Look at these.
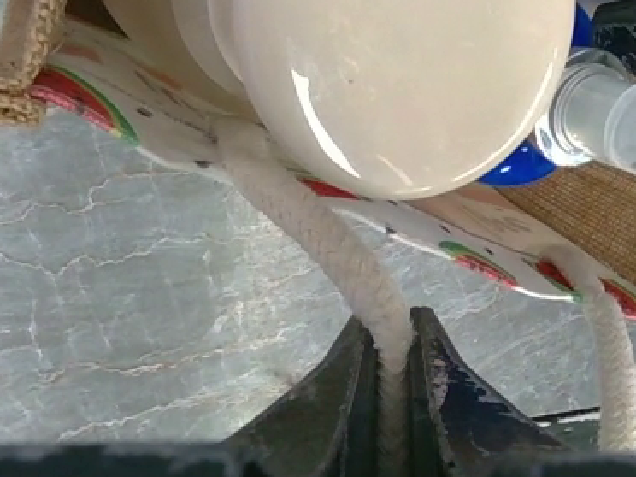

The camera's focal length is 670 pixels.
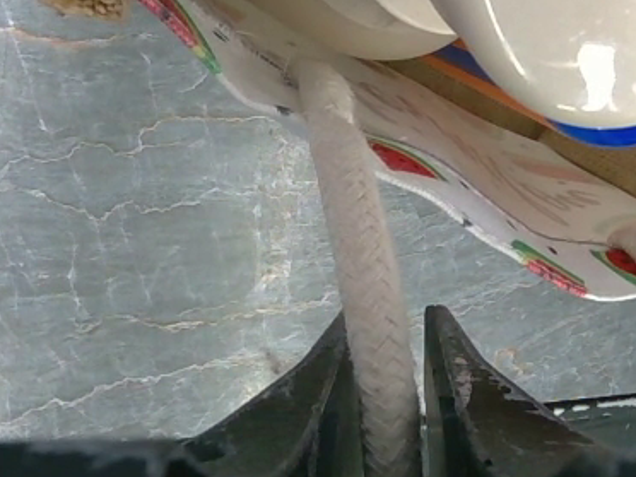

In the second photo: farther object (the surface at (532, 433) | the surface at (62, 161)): the surface at (62, 161)
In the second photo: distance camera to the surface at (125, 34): 24.6 centimetres
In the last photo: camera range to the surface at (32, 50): 24.1 centimetres
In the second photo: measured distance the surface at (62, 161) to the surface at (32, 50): 4.1 centimetres
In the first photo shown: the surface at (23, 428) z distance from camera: 31.4 centimetres
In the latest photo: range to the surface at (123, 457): 3.6 centimetres
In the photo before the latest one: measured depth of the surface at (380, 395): 10.6 centimetres
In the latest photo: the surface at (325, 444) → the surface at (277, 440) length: 0.6 centimetres
